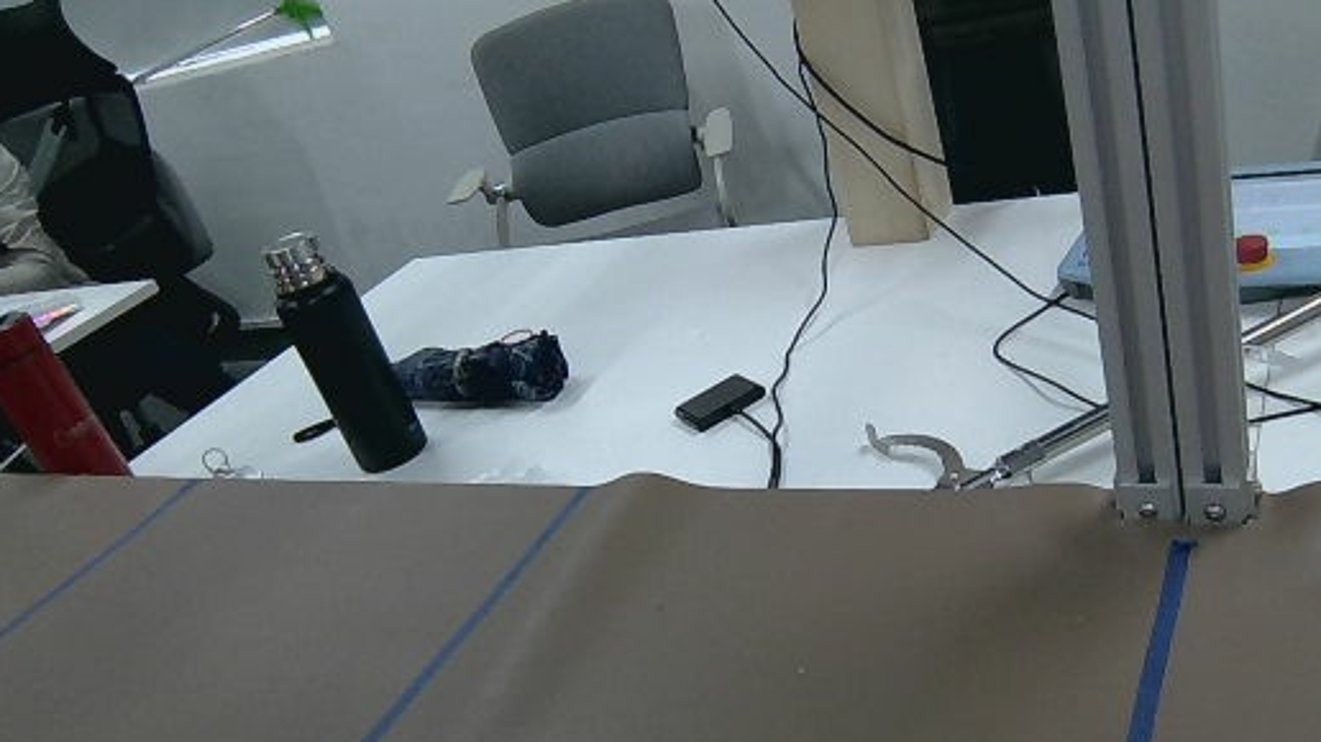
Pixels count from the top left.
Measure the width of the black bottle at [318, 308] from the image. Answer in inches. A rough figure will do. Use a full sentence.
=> The span of the black bottle at [318, 308] from edge to edge is 3 in.
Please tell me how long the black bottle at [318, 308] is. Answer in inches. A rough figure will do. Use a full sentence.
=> The span of the black bottle at [318, 308] along its longest direction is 9 in.
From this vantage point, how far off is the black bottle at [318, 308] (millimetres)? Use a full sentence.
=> The black bottle at [318, 308] lies at roughly 1066 mm from the camera.
